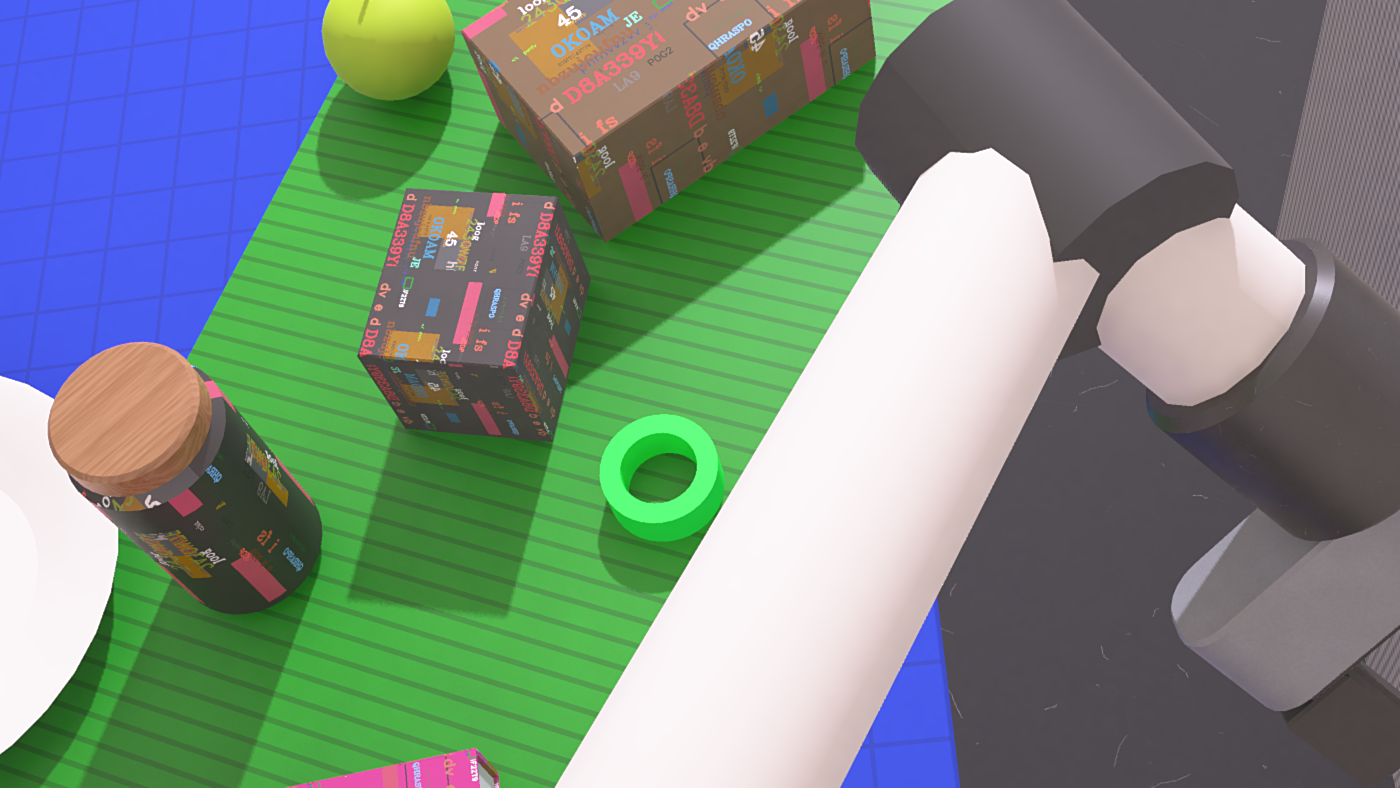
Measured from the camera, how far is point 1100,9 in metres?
1.895

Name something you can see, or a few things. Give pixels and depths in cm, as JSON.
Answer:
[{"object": "box", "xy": [477, 314], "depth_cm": 72.3}]

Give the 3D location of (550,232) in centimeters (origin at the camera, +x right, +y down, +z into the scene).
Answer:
(-6.1, -6.6, 73.9)

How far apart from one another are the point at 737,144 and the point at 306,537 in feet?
0.853

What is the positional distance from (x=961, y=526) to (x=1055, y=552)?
4.123 feet

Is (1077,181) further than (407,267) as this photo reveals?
No

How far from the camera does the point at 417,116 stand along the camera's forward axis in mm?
862

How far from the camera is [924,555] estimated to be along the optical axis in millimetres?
384

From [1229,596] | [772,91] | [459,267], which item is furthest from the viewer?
[772,91]

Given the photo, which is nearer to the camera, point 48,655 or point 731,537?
point 731,537

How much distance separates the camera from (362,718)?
72.1 cm

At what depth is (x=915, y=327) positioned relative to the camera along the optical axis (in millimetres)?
405

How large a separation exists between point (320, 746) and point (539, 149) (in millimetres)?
277

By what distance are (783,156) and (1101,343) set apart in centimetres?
36.3

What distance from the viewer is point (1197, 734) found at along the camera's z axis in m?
1.524

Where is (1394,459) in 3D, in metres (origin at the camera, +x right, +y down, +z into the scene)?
(0.179, 0.017, 0.464)

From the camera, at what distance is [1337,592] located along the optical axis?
49.8cm

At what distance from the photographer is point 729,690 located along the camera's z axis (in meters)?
0.356
